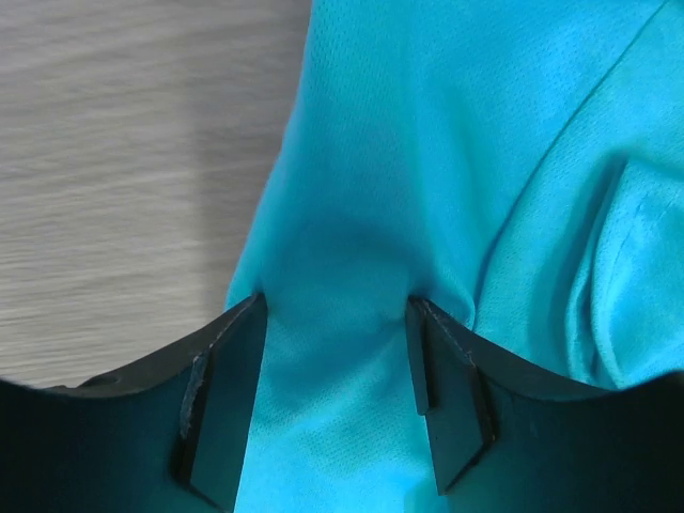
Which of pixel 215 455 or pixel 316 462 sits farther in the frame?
pixel 316 462

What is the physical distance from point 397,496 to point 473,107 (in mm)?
154

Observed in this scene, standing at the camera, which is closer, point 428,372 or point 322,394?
point 428,372

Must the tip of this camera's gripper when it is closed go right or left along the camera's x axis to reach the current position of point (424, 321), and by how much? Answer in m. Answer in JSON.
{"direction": "right", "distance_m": 0.028}

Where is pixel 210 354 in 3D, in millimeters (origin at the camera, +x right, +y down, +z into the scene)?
(-29, 21, 91)

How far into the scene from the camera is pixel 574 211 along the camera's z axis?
15.0 cm

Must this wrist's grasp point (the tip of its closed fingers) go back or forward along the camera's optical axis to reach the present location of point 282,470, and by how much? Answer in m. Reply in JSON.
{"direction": "forward", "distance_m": 0.021}

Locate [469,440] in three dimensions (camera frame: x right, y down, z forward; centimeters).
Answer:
(2.5, 3.7, 8.2)

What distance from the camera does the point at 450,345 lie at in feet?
0.320

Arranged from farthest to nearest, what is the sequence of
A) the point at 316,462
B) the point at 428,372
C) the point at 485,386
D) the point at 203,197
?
the point at 316,462
the point at 203,197
the point at 428,372
the point at 485,386

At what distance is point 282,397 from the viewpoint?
161 millimetres

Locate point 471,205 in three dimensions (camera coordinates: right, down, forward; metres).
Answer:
(0.046, -0.018, 0.151)

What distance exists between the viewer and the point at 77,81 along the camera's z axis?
13.7cm

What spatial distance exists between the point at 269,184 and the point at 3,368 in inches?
5.22

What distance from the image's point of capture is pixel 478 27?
0.434 ft

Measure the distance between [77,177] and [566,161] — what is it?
17.1cm

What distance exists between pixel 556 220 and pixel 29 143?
187 mm

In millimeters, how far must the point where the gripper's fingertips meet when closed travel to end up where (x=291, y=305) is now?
18

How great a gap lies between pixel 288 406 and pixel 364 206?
82mm

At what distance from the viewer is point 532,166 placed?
0.147 m

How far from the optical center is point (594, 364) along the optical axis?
6.38 inches

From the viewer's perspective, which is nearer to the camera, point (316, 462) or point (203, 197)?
point (203, 197)

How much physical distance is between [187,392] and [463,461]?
0.189 ft

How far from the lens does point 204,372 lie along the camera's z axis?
3.40 inches

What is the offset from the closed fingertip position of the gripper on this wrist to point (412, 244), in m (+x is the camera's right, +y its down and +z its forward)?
(0.027, -0.022, 0.002)

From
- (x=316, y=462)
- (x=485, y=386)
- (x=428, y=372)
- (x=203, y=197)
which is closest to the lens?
(x=485, y=386)

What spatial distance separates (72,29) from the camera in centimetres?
13.3
